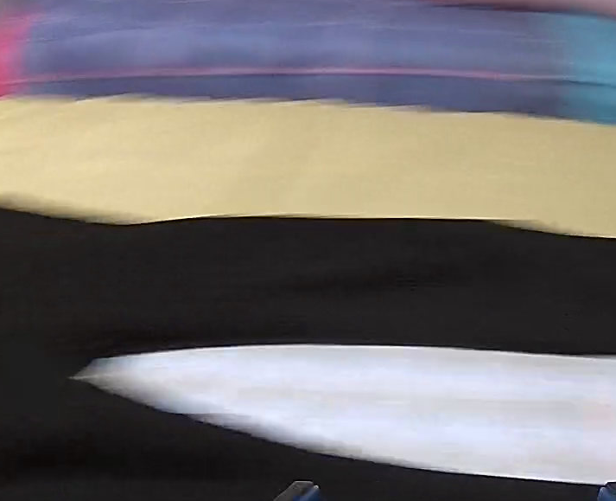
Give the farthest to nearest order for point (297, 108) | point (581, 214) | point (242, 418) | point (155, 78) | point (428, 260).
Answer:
point (155, 78) → point (297, 108) → point (581, 214) → point (428, 260) → point (242, 418)

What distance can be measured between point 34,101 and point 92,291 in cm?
44.9

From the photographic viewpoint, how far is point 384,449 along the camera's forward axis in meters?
0.257

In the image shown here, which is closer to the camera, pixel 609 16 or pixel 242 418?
pixel 242 418

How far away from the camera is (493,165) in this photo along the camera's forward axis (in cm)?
50.1

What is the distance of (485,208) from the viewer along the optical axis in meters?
0.444

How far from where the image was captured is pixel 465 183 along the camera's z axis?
1.568ft

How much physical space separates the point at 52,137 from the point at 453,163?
395 mm

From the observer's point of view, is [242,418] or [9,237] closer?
[242,418]

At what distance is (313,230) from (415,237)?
0.067 meters

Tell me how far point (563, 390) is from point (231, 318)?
175 millimetres

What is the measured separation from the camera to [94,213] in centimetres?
49.6

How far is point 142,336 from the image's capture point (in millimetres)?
343

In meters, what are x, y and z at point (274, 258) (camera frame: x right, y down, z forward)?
(-0.020, 0.004, 0.393)

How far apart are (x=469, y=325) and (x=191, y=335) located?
0.146m

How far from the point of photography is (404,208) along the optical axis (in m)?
0.452

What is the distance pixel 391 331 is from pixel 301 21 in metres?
0.937

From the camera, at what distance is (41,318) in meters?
0.359

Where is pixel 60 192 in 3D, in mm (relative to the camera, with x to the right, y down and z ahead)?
(-215, -54, 529)

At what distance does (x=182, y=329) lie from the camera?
34.3 cm

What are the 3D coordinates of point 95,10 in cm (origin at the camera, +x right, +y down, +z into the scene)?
(-45.8, -49.6, 123.4)

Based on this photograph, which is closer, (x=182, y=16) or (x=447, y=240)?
(x=447, y=240)

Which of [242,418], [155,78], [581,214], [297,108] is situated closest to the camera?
[242,418]
